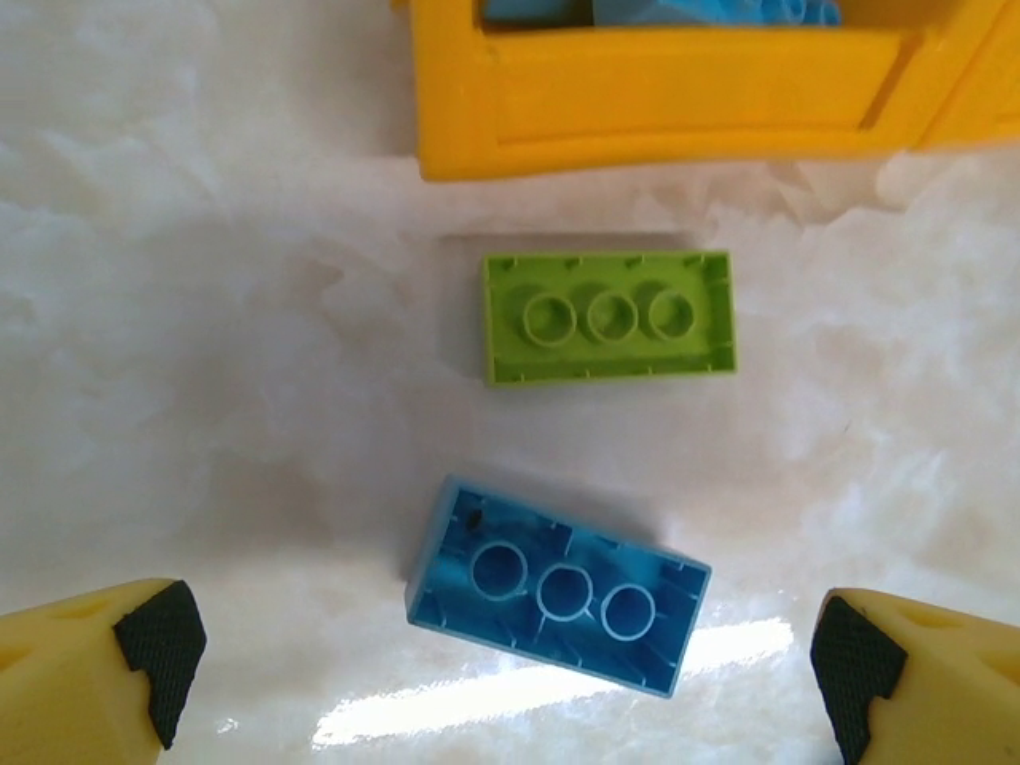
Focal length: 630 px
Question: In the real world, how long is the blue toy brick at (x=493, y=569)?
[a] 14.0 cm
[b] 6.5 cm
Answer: b

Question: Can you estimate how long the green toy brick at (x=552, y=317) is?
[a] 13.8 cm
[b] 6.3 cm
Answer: b

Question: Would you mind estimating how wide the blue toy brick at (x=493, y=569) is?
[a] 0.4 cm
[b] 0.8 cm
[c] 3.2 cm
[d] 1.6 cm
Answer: c

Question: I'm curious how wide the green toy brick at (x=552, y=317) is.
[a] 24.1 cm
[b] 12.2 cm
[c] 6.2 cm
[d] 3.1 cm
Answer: d

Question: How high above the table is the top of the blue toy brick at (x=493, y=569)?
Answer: 2.3 cm

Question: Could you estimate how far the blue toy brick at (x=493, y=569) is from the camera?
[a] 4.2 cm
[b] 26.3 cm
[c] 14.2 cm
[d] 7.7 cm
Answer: c

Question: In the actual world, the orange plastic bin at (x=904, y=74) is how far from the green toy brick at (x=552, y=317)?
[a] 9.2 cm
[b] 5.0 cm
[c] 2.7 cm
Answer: a

